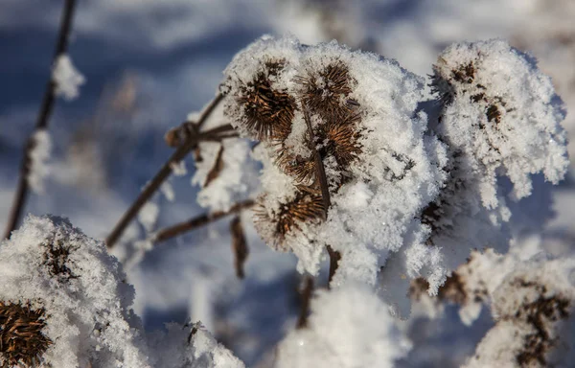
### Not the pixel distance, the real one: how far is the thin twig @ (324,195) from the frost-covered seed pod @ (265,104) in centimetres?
3.5

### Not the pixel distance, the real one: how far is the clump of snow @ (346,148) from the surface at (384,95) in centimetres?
1.8

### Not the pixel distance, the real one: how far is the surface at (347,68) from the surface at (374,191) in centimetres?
3.6

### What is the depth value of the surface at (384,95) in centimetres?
16.9

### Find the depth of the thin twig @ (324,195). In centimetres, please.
16.8

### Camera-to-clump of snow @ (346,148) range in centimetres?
17.4

